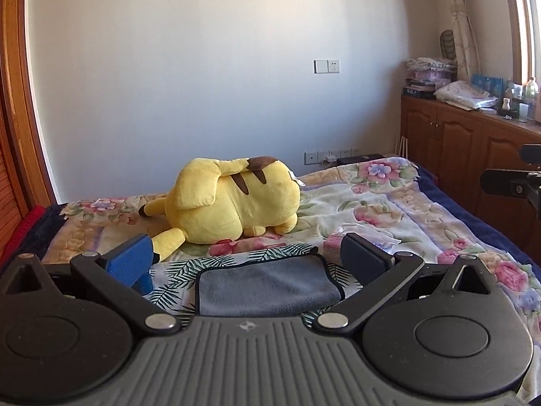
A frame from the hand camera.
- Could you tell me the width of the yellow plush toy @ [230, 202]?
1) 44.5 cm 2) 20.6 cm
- 2
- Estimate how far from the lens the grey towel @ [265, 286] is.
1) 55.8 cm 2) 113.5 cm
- 1
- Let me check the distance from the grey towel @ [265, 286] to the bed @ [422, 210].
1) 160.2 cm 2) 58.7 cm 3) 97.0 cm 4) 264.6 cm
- 2
